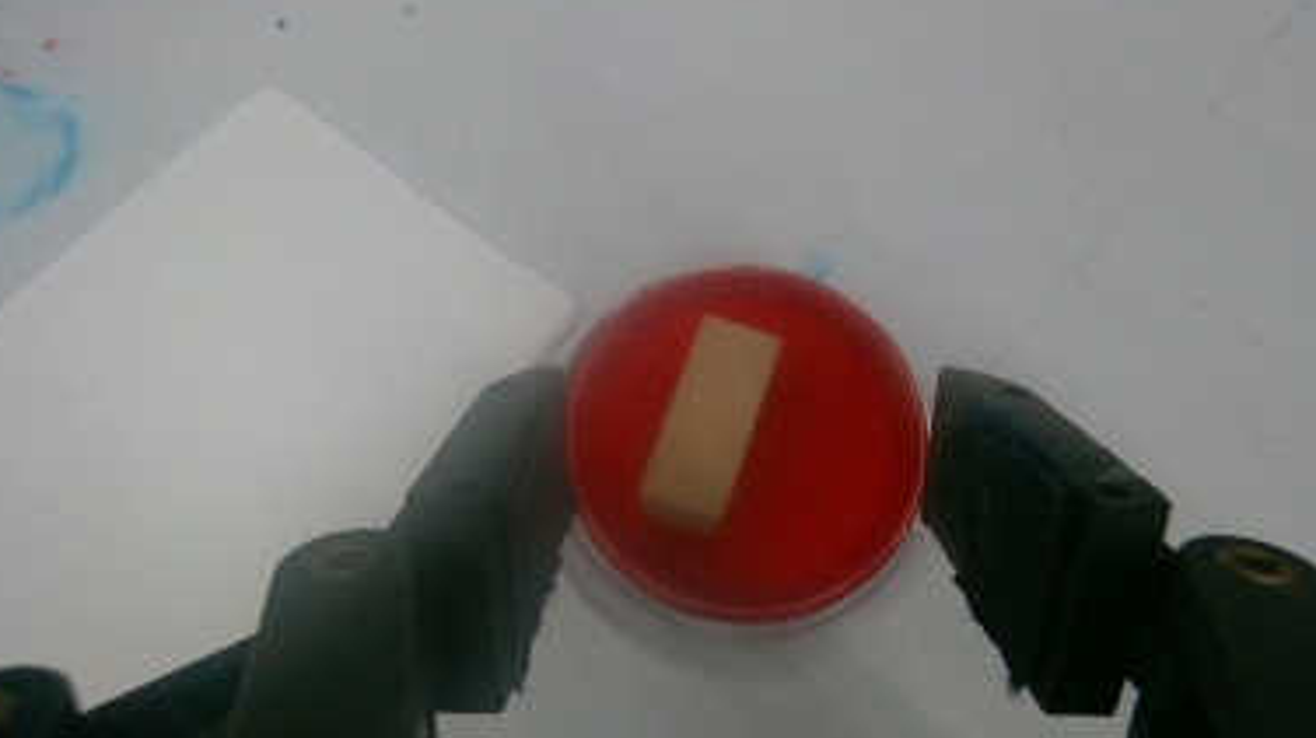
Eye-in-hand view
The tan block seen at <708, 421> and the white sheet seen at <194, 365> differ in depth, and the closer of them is the tan block.
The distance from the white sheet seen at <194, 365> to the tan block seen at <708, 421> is 12 cm.
